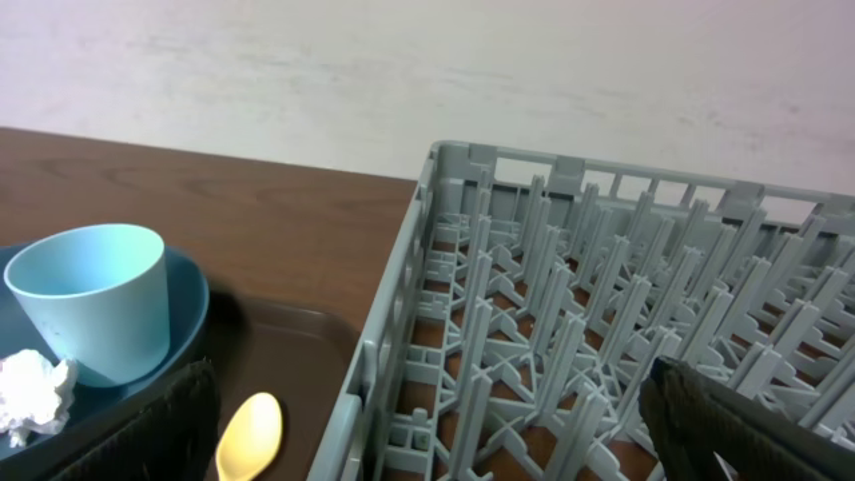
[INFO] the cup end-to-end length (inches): 3.9
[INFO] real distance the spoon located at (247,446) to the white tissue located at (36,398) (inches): 4.2
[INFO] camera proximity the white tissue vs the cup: white tissue
